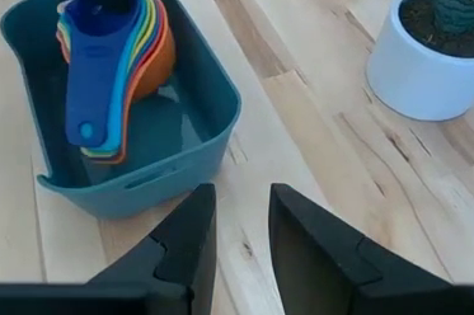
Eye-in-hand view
Q: For the nested measuring cups at 126,45, give the up-or-down offset from the gripper's boresight in the wrist image. (in centimetres) Count down as positive.
A: -1.0
Q: gripper to the handles at 89,120: go left or go right?
A: left
Q: By how much, and which way, is the nested measuring cups at 126,45 off to the side of the gripper? (in centimetres) Count right as positive.
A: -6.8
Q: Give me the depth of the handles at 89,120. (in centimetres)
A: 29.0
Q: how far in front of the tool tip is the nested measuring cups at 126,45, along the approach
(in centimetres)
A: 20.8
